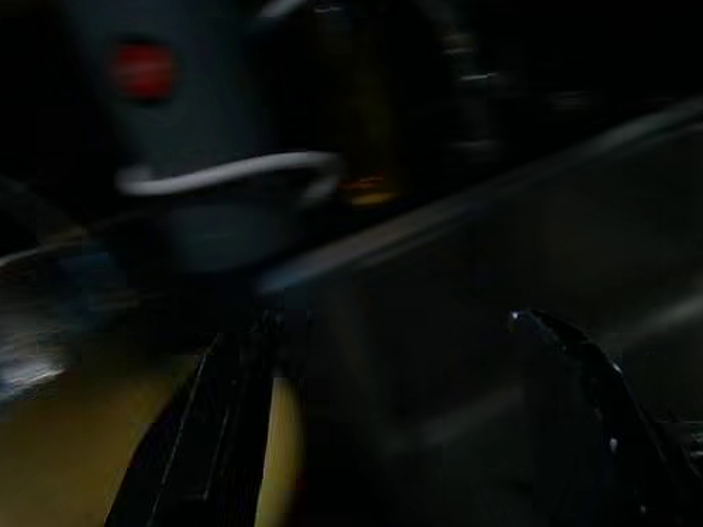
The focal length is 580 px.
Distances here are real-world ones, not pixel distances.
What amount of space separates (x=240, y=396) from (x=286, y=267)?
0.396 meters

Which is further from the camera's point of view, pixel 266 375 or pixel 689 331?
pixel 689 331

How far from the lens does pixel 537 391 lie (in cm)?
9.8

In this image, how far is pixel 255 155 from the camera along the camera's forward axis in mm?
443

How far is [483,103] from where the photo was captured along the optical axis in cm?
54.8

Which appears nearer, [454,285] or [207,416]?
[207,416]

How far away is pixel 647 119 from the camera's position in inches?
21.94

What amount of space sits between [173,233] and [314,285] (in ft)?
0.428

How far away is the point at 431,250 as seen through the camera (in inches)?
19.49

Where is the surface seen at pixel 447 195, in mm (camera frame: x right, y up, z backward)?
(88, 63, -528)

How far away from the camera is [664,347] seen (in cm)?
54.3

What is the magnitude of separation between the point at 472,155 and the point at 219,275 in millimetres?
269

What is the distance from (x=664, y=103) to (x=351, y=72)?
1.079 ft

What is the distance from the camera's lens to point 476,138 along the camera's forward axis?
22.41 inches

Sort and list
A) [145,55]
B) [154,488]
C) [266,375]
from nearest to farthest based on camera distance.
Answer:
[154,488], [266,375], [145,55]

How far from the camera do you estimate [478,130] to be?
1.850 feet

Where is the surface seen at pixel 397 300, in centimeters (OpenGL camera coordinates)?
(3.9, -3.1, -48.8)

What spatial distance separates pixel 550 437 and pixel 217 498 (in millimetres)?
53

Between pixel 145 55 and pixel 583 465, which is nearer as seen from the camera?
pixel 583 465

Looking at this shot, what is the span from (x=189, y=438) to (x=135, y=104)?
41.2cm

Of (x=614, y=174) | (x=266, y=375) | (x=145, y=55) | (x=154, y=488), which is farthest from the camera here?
(x=614, y=174)

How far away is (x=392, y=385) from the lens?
495mm

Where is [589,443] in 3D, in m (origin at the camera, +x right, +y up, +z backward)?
(0.032, -0.024, -0.077)
